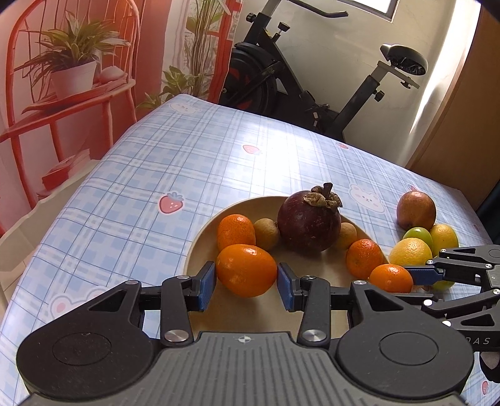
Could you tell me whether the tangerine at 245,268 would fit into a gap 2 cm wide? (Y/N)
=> N
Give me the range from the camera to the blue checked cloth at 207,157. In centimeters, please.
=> 30.4
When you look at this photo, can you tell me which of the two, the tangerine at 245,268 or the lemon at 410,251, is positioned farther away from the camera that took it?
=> lemon
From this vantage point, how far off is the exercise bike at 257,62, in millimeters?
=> 981
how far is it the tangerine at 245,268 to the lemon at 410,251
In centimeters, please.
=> 18.2
